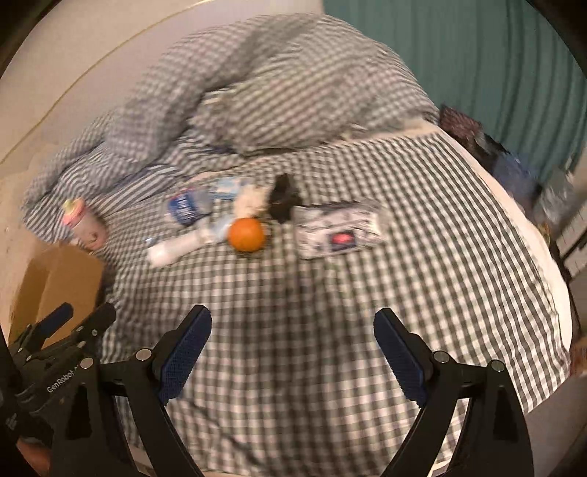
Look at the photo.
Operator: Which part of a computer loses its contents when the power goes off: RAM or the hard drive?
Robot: RAM
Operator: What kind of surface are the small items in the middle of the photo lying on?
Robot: A bed with checkered bedding
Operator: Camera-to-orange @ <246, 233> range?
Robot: It's about 305 mm away.
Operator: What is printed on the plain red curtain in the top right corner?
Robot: The curtain there is green rather than red, and no print is visible on it.
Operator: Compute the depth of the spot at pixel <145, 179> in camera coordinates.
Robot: The camera is 457 mm from the spot at pixel <145, 179>.
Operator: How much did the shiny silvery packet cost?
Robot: The photo doesn't show what the packet cost, so I can't tell.
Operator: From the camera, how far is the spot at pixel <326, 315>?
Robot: About 254 mm.
